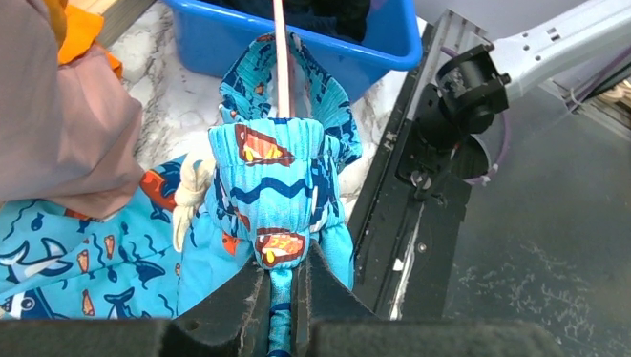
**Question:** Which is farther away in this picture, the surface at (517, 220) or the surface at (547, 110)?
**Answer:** surface at (547, 110)

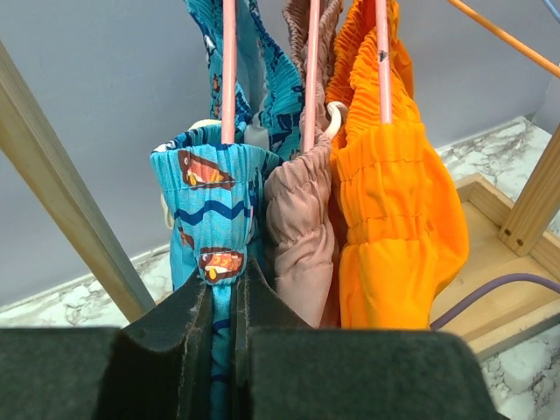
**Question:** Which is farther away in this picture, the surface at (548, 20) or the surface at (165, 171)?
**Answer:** surface at (548, 20)

